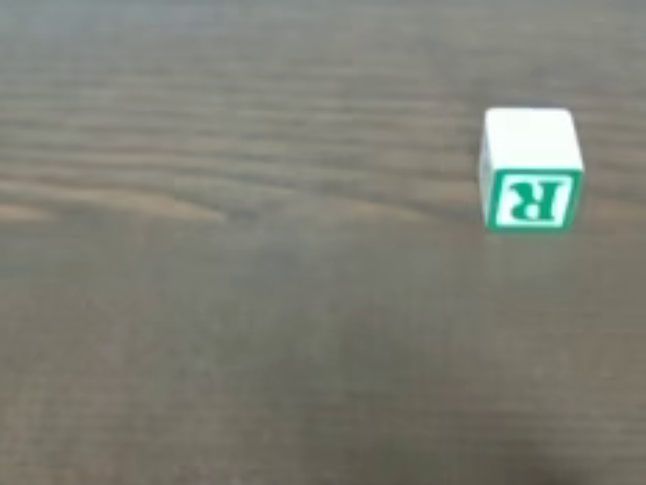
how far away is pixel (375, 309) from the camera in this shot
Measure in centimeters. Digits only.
28.9
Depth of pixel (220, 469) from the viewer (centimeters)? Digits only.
25.0
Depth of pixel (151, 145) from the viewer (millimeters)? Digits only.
349
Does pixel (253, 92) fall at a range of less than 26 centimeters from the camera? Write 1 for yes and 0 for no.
0
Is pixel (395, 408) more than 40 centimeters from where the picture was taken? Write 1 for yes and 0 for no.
0
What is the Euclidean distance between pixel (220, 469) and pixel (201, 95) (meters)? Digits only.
0.174
